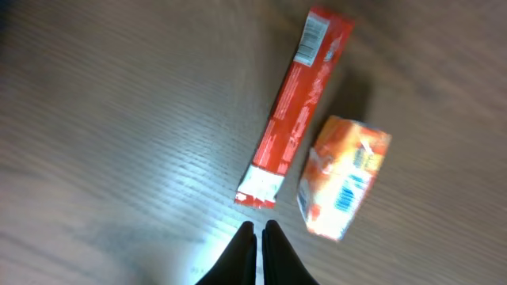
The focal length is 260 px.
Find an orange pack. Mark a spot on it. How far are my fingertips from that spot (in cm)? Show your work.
Where the fingertips would meet: at (252, 233), depth: about 9.5 cm
Orange pack: at (344, 178), depth: about 15.6 cm
Forward = object depth - fingertip depth = 15.6 - 9.5 = 6.1 cm
Right of the fingertips: about 5.5 cm
Down from the fingertips: about -1.2 cm
Distance = sqrt(forward^2 + right^2 + down^2) = sqrt(6.1^2 + 5.5^2 + (-1.2)^2) = 8.3 cm
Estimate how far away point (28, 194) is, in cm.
21.3
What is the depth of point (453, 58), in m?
0.192
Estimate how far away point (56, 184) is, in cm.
21.1
